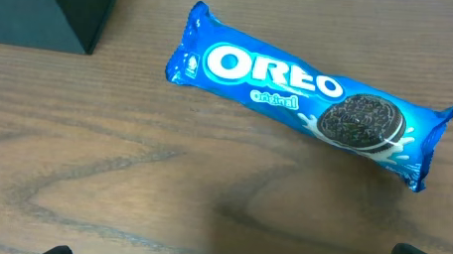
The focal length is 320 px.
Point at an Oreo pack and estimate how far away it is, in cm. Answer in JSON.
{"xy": [310, 93], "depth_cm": 19.2}
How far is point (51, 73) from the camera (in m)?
0.248
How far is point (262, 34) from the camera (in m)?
0.263
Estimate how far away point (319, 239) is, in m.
0.199
